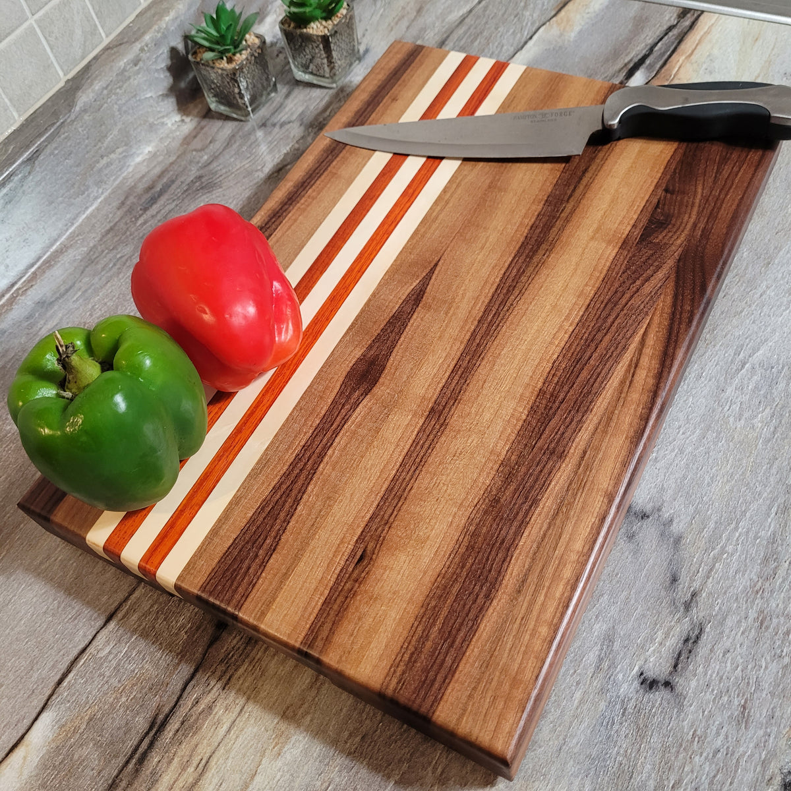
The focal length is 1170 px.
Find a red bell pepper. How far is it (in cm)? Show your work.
Position in the image: (217, 295)
Edge pixels: (163, 222), (271, 368)
Span in pixels = sqrt((271 - 163)**2 + (368 - 222)**2) = 182 px
Actual span ~ 9.3 cm
Depth = focal length * actual span / span in pixels = 1170 * 9.3 / 182 = 59.8 cm
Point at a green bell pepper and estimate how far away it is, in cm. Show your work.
Position in the image: (109, 410)
Edge pixels: (24, 360), (186, 456)
Span in pixels = sqrt((186 - 24)**2 + (456 - 360)**2) = 188 px
Actual span ~ 9.0 cm
Depth = focal length * actual span / span in pixels = 1170 * 9.0 / 188 = 56.0 cm
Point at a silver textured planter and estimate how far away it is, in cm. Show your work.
Position in the image: (236, 79)
Edge pixels: (203, 90), (268, 68)
Span in pixels = sqrt((268 - 203)**2 + (90 - 68)**2) = 69 px
Actual span ~ 4.6 cm
Depth = focal length * actual span / span in pixels = 1170 * 4.6 / 69 = 78.0 cm
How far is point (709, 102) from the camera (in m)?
0.658
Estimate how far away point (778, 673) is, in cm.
56.0
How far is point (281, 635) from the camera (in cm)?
55.1
